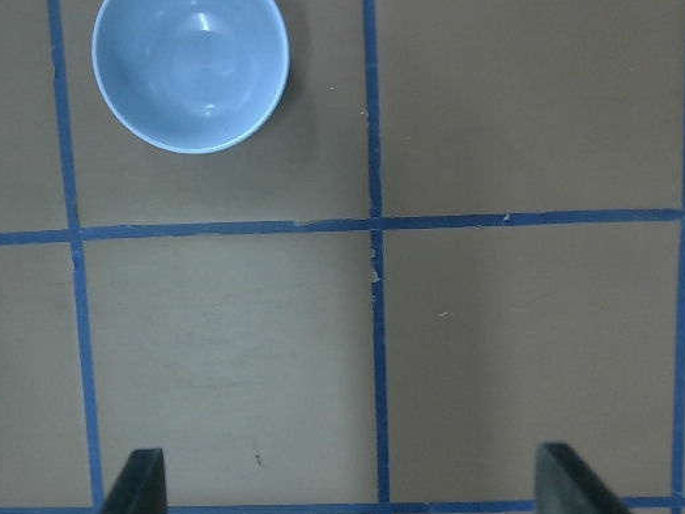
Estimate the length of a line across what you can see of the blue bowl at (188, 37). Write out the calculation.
True size: about 13.5 cm
Edges: (92, 51), (288, 51)
Size in the image = 288 - 92 = 196 px
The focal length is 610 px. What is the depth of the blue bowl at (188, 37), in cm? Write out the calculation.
Distance from the camera = focal length * true size / size in the image = 610 * 13.5 / 196 = 42.0 cm
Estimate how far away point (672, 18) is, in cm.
45.2
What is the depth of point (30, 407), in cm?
50.7
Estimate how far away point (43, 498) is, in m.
0.516
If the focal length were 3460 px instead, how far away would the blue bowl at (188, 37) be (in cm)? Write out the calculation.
Distance from the camera = focal length * true size / size in the image = 3460 * 13.5 / 196 = 238.3 cm
